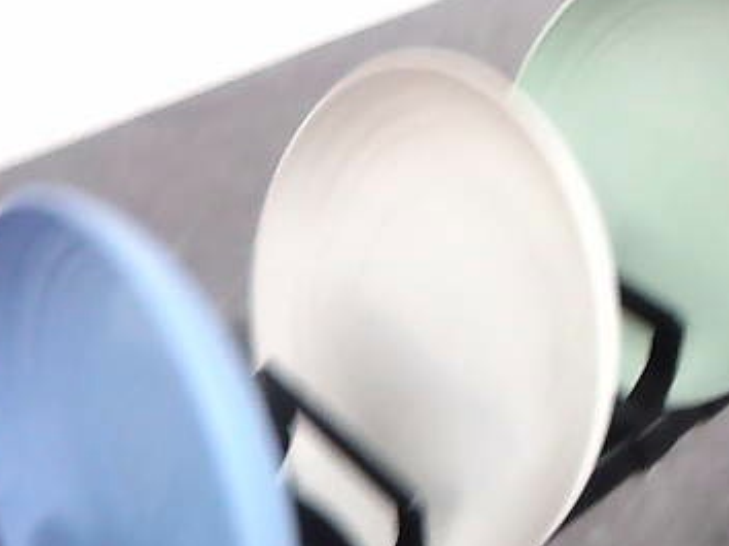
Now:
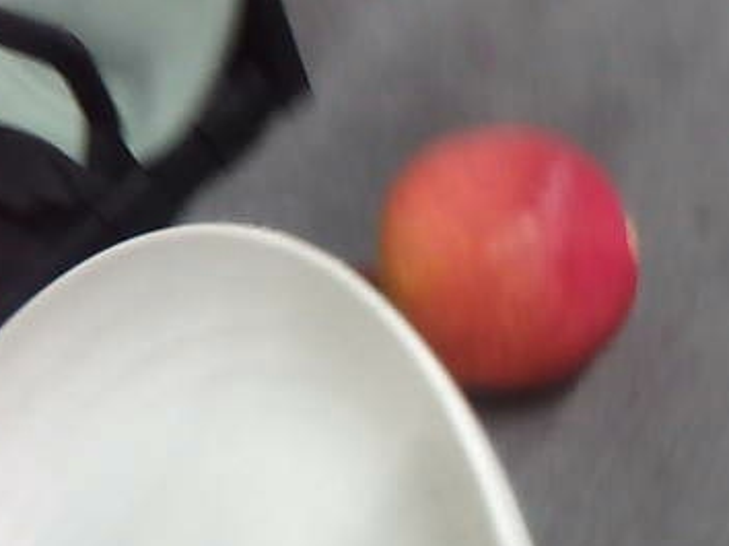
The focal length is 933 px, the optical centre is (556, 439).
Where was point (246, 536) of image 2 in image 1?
out of view
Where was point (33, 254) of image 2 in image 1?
hidden
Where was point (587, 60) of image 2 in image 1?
out of view
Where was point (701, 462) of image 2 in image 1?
out of view
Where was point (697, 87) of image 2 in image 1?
out of view
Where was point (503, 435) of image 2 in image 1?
out of view
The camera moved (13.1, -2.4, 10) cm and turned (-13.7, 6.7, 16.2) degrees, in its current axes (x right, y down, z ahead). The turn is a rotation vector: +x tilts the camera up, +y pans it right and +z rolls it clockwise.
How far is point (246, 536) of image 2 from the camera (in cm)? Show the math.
In image 1: out of view, so can't triangulate
Depth ≈ 17.2 cm
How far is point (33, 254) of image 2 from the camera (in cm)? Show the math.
In image 1: hidden, so can't triangulate
Depth ≈ 32.5 cm
